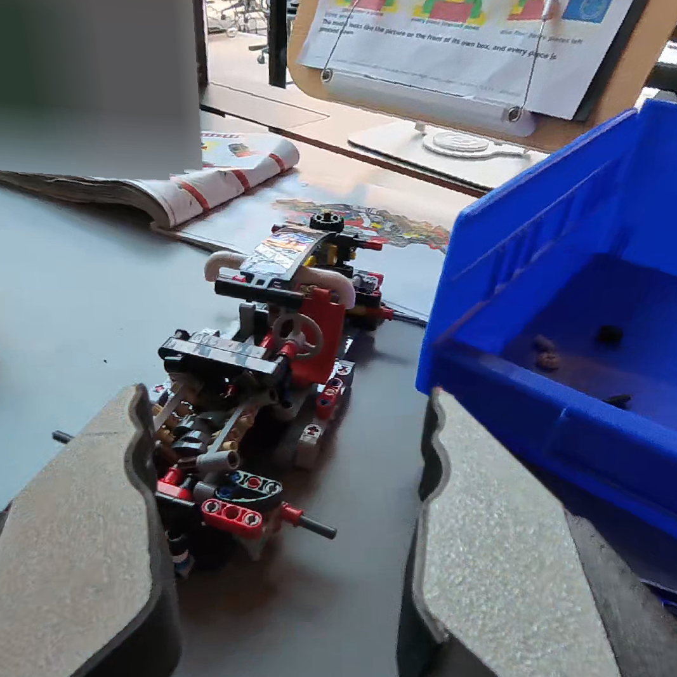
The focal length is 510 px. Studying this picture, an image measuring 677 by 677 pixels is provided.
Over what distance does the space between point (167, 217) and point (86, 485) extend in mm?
360

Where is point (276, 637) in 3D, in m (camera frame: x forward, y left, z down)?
(0.162, 0.022, 0.106)

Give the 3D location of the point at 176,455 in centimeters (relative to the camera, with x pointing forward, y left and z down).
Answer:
(19.2, 6.5, 4.7)

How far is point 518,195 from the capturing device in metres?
0.26

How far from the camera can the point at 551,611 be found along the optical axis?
0.228 ft

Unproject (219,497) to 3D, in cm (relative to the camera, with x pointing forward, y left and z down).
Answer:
(17.8, 4.5, 6.0)

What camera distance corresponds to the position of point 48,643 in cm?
5.7

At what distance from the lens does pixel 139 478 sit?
0.09 meters

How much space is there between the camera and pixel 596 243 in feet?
1.44

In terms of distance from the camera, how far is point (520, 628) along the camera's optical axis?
0.217 ft

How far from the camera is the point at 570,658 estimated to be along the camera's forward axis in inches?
2.46

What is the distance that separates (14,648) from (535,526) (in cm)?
8.2

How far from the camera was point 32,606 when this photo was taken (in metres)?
0.06

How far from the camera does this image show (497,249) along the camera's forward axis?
0.26 m
